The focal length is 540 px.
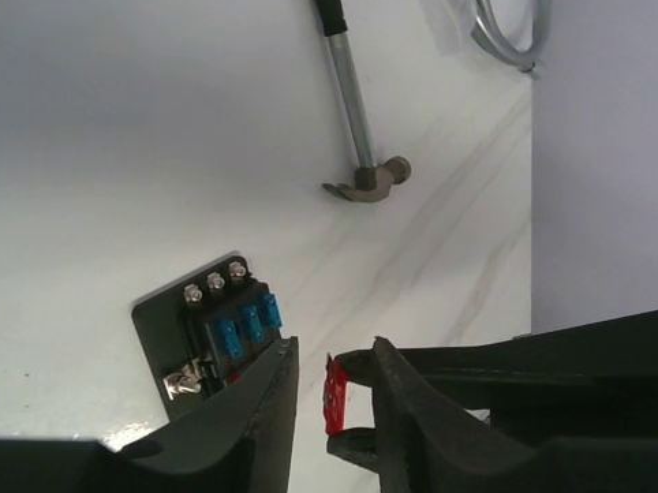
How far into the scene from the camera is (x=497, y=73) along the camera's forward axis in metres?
0.562

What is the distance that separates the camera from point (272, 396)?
0.098 metres

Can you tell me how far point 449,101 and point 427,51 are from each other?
0.054 meters

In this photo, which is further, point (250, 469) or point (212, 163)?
point (212, 163)

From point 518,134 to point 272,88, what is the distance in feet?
1.321

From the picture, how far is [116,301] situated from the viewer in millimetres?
236

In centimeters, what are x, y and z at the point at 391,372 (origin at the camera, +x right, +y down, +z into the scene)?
(1.3, 2.6, 11.1)

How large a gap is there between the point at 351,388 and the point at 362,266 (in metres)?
0.088

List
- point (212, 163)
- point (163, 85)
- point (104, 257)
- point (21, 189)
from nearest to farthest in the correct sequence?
1. point (21, 189)
2. point (104, 257)
3. point (163, 85)
4. point (212, 163)

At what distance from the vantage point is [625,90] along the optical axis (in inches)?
24.54

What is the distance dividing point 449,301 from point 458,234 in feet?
0.209

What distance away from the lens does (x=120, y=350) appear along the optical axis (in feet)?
0.781

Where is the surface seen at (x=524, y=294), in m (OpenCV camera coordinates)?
(0.248, 0.061, 0.670)

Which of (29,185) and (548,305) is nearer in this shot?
(29,185)

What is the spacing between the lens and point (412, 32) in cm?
42.5

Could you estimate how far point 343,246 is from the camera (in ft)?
1.198

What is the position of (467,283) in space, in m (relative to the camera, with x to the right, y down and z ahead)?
(0.138, 0.037, 0.529)

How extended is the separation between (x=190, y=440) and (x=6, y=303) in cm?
16.1

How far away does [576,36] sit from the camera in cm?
64.9

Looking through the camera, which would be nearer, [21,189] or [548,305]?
[21,189]

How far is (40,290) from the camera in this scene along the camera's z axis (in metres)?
0.210

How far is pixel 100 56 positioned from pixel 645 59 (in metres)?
0.607

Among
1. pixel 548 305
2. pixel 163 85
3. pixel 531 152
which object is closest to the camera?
pixel 163 85
